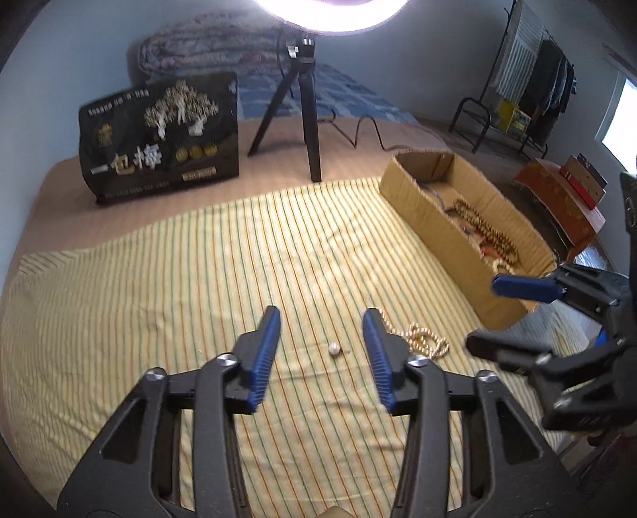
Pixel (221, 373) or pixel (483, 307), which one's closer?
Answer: Pixel (221, 373)
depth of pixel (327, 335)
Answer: 20.2 centimetres
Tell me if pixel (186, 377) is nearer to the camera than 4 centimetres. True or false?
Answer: False
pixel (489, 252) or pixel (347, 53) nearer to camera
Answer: Pixel (489, 252)
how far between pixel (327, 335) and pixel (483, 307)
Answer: 17.7 centimetres
